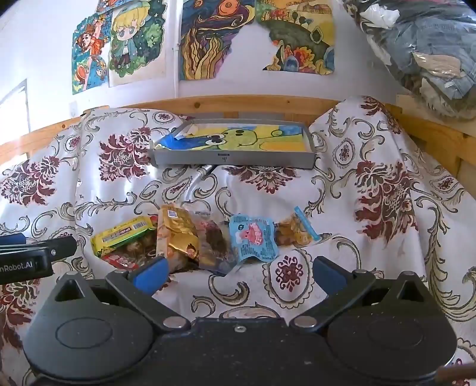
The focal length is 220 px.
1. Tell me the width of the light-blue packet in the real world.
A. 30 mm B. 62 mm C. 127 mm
B.
